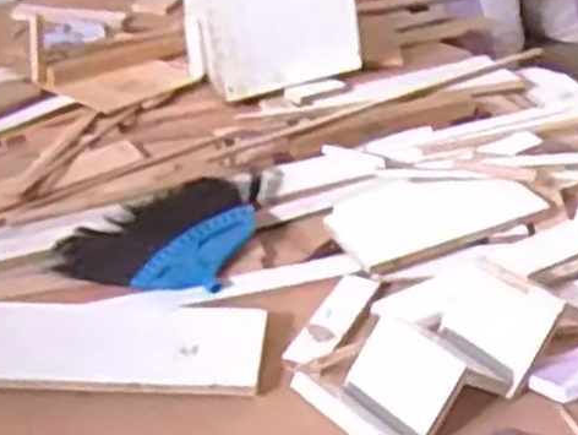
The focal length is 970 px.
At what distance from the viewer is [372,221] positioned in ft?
4.797

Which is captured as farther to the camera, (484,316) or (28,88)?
(28,88)

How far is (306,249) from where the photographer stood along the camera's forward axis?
1436mm

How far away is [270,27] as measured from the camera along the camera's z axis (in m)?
1.727

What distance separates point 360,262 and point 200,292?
240mm

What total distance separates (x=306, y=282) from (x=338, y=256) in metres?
0.078

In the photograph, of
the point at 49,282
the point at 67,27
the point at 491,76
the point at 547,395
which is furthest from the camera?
the point at 67,27

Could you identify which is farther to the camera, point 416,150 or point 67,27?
point 67,27

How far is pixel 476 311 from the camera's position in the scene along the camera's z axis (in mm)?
1255

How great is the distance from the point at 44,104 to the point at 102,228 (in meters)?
0.412

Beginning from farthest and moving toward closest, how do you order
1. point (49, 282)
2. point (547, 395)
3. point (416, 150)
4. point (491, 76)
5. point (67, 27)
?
1. point (67, 27)
2. point (491, 76)
3. point (416, 150)
4. point (49, 282)
5. point (547, 395)

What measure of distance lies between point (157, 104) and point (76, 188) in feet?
1.125

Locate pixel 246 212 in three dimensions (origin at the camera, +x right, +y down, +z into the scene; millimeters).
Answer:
(-64, -7, 1465)

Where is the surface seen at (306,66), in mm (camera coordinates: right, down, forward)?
(33, -279, 1792)

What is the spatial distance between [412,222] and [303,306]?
23.8 centimetres

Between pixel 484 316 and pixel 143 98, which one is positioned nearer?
pixel 484 316

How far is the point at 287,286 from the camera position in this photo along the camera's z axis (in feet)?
4.471

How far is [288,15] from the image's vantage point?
1.725m

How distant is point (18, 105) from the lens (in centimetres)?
175.8

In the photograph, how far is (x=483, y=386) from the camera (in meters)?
1.178

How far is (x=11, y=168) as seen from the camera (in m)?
1.639

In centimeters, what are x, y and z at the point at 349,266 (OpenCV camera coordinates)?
(8.8, 7.1, 140.2)

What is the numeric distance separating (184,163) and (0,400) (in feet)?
1.801
